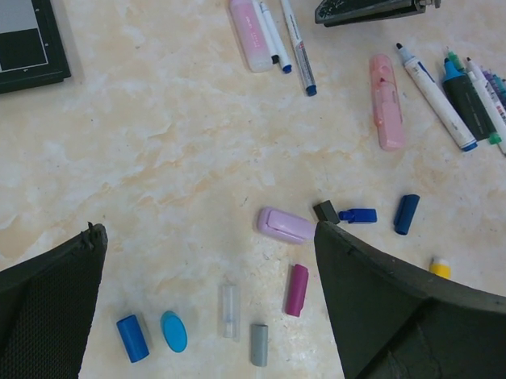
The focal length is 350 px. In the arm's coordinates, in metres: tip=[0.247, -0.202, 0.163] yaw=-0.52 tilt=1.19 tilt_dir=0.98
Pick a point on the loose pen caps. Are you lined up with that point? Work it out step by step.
Loose pen caps: at (258, 344)
Going straight down, the gripper lands at: (178, 263)
Offset right in the picture ≈ 0.065 m
Offset up in the picture ≈ -0.062 m
Picture right, in the arm's axes = (cos(yaw), sin(yaw)) = (cos(-0.52), sin(-0.52)) = (0.868, -0.497)
Picture up, in the arm's axes = (-sin(yaw), cos(yaw)) = (0.497, 0.868)
Move = offset right × picture right + offset up × picture up = 0.065 × (0.868, -0.497) + (-0.062) × (0.497, 0.868) = (0.026, -0.086) m
New position = tip + move = (0.247, -0.202) + (0.026, -0.086) = (0.273, -0.288) m
Distance to move = √(0.026² + (-0.086)²) = 0.090 m
Lined up (within 0.02 m)? 0.090 ≥ 0.02, so no
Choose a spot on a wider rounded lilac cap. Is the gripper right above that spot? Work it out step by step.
Wider rounded lilac cap: at (286, 225)
Going straight down, the gripper lands at: (178, 263)
Offset right in the picture ≈ 0.089 m
Offset up in the picture ≈ 0.032 m
Picture right, in the arm's axes = (cos(yaw), sin(yaw)) = (cos(-0.52), sin(-0.52)) = (0.868, -0.497)
Picture up, in the arm's axes = (-sin(yaw), cos(yaw)) = (0.497, 0.868)
Move = offset right × picture right + offset up × picture up = 0.089 × (0.868, -0.497) + 0.032 × (0.497, 0.868) = (0.093, -0.016) m
New position = tip + move = (0.247, -0.202) + (0.093, -0.016) = (0.340, -0.218) m
Distance to move = √(0.093² + (-0.016)²) = 0.094 m
Lined up (within 0.02 m)? 0.094 ≥ 0.02, so no
